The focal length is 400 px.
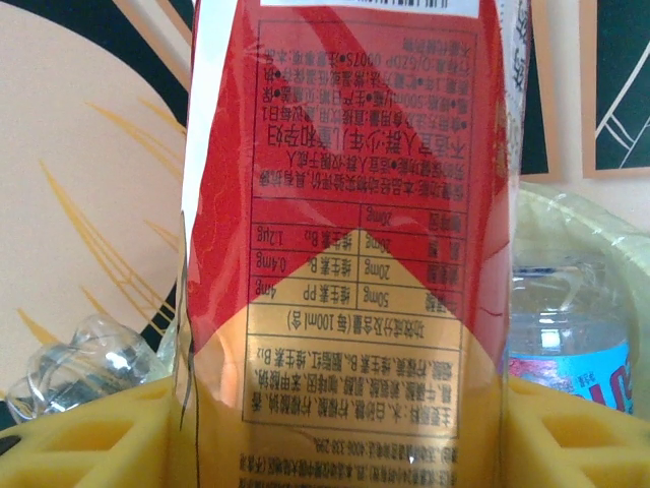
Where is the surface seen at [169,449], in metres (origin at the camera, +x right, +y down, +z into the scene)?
(-0.028, 0.036, 0.071)

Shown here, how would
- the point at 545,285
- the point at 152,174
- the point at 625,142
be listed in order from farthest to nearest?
the point at 625,142 → the point at 152,174 → the point at 545,285

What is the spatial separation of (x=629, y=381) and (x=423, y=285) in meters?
0.149

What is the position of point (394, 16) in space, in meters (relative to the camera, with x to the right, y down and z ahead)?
(0.013, -0.040, 0.070)

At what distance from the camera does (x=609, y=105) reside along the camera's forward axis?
1.119 ft

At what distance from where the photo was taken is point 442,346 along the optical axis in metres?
0.068

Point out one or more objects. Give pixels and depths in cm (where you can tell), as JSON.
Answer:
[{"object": "red-and-gold-labelled bottle", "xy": [345, 254], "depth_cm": 6.8}, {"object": "clear blue-labelled bottle", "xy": [569, 350]}, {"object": "crushed clear bottle", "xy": [80, 365]}]

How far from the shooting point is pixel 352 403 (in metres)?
0.067

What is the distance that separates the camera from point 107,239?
30.1cm

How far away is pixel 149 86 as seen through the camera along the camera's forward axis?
324mm

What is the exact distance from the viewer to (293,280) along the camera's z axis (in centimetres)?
6.8

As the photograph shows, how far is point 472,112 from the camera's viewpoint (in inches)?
2.77

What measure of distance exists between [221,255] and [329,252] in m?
0.019

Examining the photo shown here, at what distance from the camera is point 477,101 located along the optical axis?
0.231ft

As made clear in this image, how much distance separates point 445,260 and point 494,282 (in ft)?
0.036

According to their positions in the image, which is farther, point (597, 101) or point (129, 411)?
point (597, 101)

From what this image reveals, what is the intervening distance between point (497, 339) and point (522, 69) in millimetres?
50
